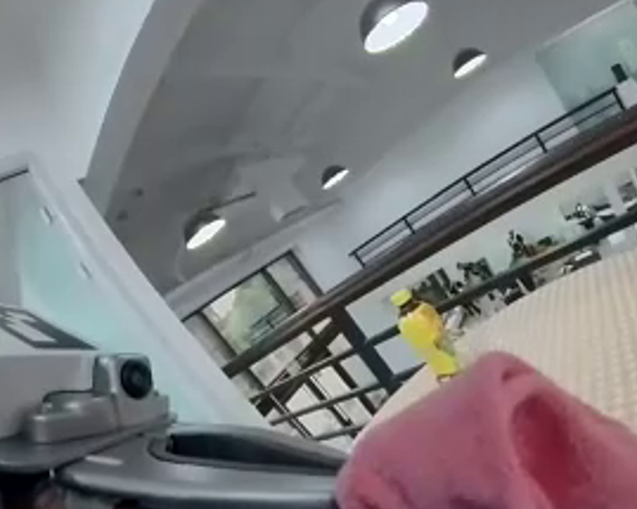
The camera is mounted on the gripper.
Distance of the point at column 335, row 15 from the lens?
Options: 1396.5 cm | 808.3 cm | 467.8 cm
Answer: 467.8 cm
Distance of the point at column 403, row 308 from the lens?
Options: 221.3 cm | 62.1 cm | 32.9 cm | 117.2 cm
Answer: 62.1 cm
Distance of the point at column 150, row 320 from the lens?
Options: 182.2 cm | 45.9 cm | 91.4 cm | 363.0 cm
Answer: 182.2 cm
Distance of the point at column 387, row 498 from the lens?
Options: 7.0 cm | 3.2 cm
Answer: 7.0 cm
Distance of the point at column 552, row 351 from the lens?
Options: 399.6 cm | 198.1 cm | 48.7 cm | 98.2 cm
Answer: 48.7 cm
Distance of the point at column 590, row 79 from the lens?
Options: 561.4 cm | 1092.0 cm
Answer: 561.4 cm
